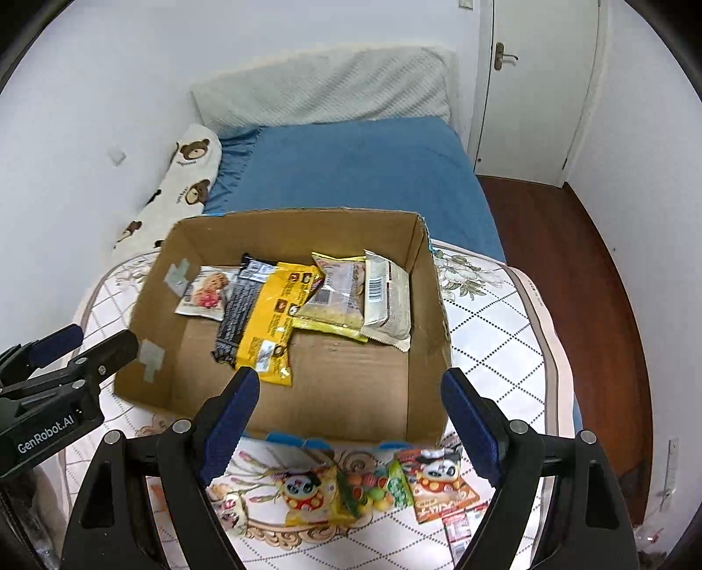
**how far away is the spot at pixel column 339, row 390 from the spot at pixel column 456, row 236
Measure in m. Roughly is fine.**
0.69

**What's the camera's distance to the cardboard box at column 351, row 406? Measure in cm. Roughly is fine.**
30

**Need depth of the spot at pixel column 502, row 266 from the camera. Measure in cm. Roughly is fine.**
44

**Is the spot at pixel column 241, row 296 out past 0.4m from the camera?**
No

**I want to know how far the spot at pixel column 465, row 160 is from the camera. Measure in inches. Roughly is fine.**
40

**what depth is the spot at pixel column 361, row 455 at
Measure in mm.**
275

